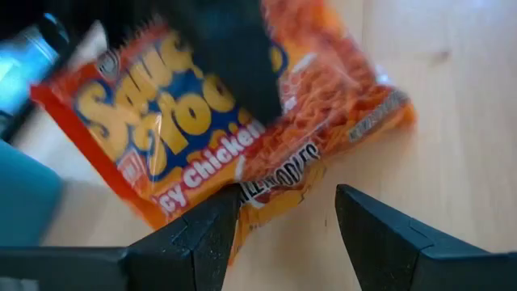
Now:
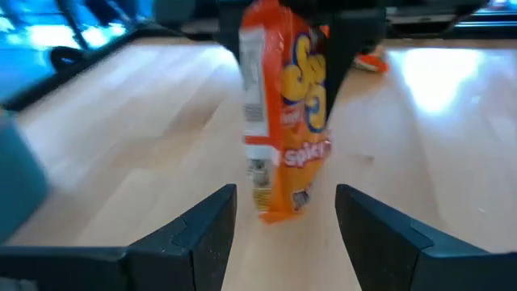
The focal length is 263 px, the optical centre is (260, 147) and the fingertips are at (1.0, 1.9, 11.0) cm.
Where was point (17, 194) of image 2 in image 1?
[21, 203]
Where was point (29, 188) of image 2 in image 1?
[35, 192]
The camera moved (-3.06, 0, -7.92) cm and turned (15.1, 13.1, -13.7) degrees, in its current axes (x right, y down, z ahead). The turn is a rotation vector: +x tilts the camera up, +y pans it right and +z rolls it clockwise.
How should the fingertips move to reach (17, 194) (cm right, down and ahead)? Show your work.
In image 1: (21, 203)
Lens distortion: small
Without the rotation = (21, 203) rotated by (-15.1, -13.1, 13.7) degrees = (-170, 218)
Parallax in x = -170 - 17 = -187 px
Pixels from centre = -170 - 260 = -430 px
Depth = (focal length · move right - pixels from centre · move ahead) / parallax = (263 · (-3.06) - (-430) · (-7.92)) / (-187) = (-804.78 - 3405.6) / (-187) = -4210.38 / (-187) = 22.5 cm
Right of the camera ≈ -21.1 cm
Down from the camera ≈ 4.1 cm
From the fingertips = (right, down, depth) - fingertips = (-21.1, 4.1, 22.5) - (1.0, 1.9, 11.0) = (-22.1, 2.2, 11.5) cm
If I closed now, would that point be between the fingertips? no
